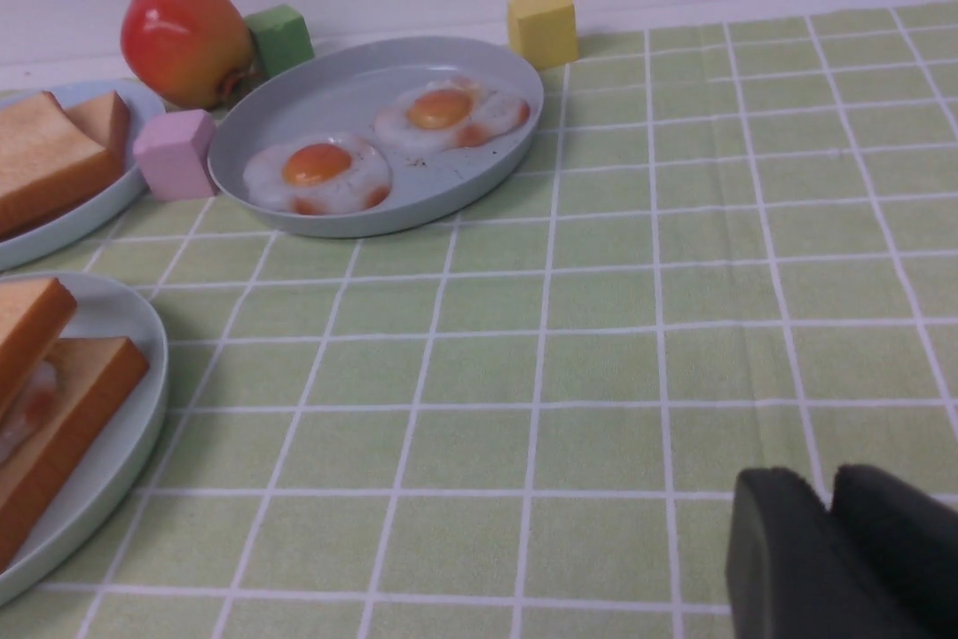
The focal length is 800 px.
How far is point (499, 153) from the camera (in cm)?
43.5
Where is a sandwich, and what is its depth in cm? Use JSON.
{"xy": [16, 389], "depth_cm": 30.5}
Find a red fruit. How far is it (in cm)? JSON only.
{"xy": [185, 36], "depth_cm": 47.3}
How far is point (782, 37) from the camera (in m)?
0.484
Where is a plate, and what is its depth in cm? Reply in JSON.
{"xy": [324, 98], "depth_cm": 50.3}
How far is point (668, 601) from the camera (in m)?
0.245
